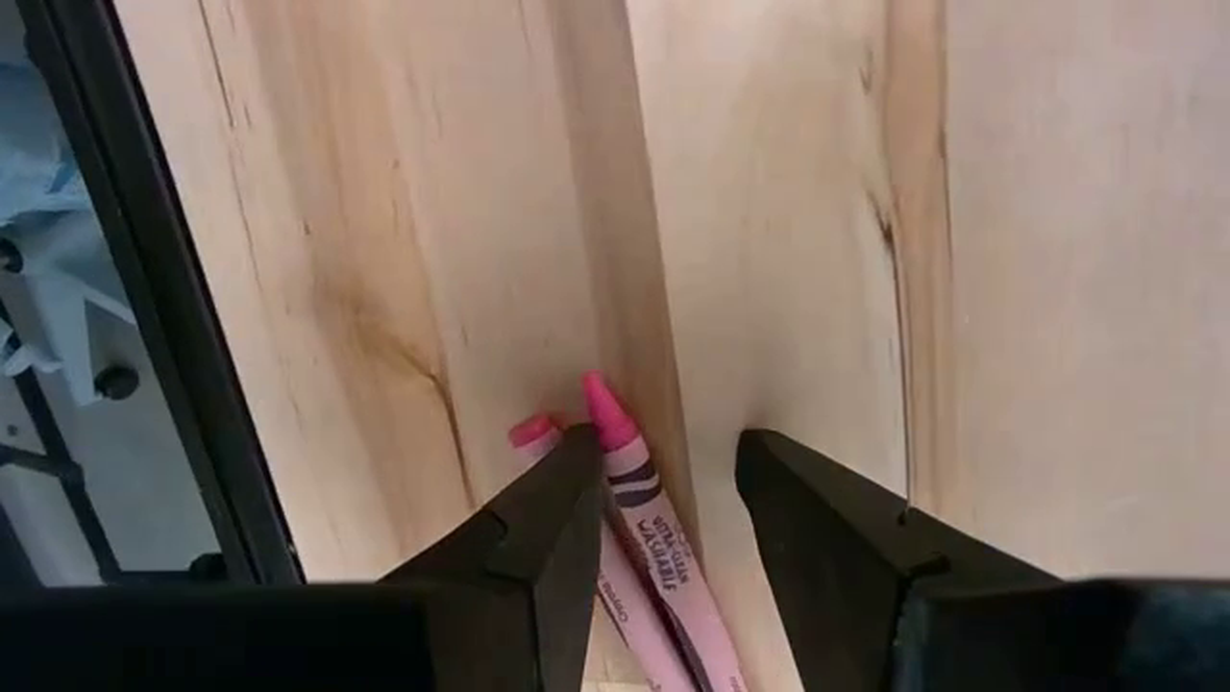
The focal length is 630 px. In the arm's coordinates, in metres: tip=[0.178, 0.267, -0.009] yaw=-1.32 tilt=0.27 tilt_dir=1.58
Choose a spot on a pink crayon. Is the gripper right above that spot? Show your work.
Pink crayon: at (654, 539)
Going straight down, the gripper lands at: (687, 451)
Offset right in the picture ≈ -0.004 m
Offset up in the picture ≈ -0.013 m
Picture right, in the arm's axes = (cos(yaw), sin(yaw)) = (cos(-1.32), sin(-1.32)) = (0.248, -0.969)
Picture up, in the arm's axes = (-sin(yaw), cos(yaw)) = (0.969, 0.248)
Move = offset right × picture right + offset up × picture up = -0.004 × (0.248, -0.969) + (-0.013) × (0.969, 0.248) = (-0.014, 0.001) m
New position = tip + move = (0.178, 0.267) + (-0.014, 0.001) = (0.164, 0.268) m
Distance to move = √((-0.014)² + 0.001²) = 0.014 m
Lined up (within 0.02 m)? 0.014 < 0.02, so yes
